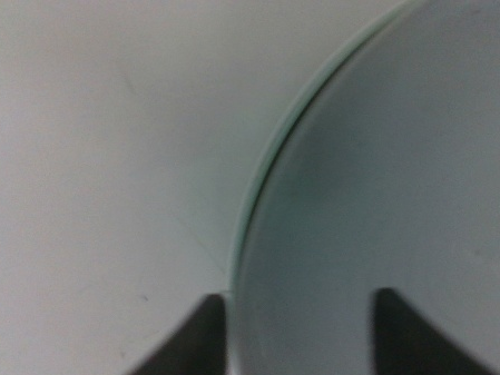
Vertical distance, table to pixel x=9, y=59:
0 millimeters
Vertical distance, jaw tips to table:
56 millimeters
